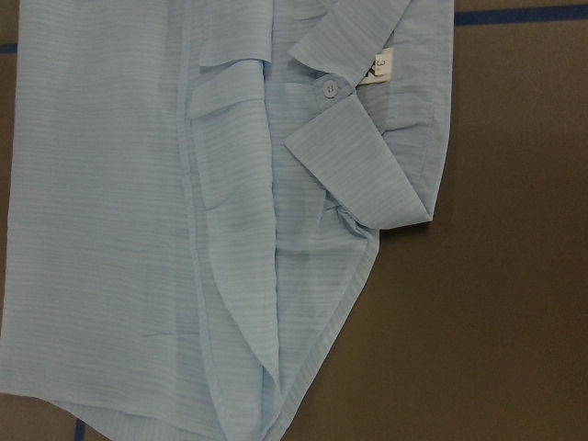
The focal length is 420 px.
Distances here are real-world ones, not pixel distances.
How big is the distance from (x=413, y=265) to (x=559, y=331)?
9.4cm

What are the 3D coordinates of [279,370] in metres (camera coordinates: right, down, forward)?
(-0.011, 0.111, 0.311)

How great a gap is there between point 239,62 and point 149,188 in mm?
127

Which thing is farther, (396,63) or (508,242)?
(396,63)

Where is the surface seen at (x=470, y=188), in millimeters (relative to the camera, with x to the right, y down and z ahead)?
(117, -20, 282)

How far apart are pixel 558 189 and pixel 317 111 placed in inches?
6.67

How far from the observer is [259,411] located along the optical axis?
30.9 centimetres

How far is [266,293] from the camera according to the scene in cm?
31.7

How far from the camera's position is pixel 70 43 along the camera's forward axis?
390mm

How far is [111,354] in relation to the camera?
35.6cm

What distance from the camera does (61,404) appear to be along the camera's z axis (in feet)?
1.201

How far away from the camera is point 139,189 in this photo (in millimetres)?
360

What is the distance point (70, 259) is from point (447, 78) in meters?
0.344

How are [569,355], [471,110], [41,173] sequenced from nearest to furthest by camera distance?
[569,355], [471,110], [41,173]

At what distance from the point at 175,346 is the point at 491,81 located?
30.4cm

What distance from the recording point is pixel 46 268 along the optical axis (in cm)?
38.4

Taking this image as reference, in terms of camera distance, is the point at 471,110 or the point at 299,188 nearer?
the point at 471,110

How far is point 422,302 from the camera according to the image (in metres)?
0.285

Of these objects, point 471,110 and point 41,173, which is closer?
point 471,110

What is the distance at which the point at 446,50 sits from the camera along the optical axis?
11.51 inches

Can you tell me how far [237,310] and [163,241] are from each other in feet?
0.289

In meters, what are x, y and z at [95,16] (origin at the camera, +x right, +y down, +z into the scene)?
(-0.183, -0.185, 0.387)

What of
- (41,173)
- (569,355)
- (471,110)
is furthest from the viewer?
(41,173)
